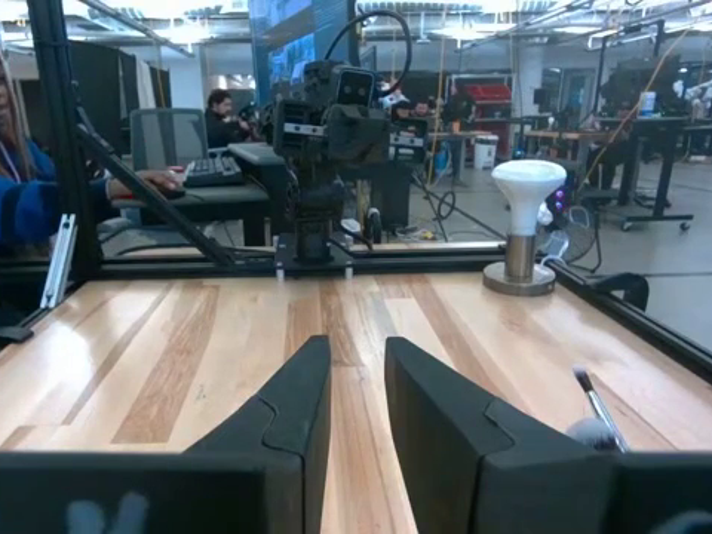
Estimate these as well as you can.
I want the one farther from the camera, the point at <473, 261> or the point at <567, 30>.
the point at <567, 30>
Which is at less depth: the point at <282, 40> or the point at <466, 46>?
the point at <282, 40>
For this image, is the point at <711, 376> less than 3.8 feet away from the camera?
yes
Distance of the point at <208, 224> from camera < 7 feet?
yes
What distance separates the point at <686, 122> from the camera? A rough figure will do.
13 feet
